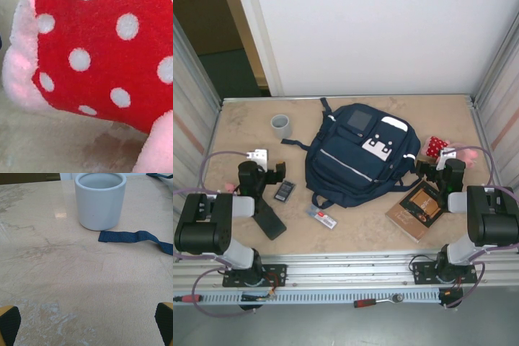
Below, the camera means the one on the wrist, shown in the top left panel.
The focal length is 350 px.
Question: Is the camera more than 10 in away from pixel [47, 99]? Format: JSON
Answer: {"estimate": false}

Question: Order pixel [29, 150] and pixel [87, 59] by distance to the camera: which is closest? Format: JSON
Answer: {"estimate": "pixel [87, 59]"}

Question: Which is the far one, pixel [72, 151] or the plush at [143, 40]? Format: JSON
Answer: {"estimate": "pixel [72, 151]"}

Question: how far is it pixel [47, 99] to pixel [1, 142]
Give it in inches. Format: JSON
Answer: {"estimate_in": 1.5}

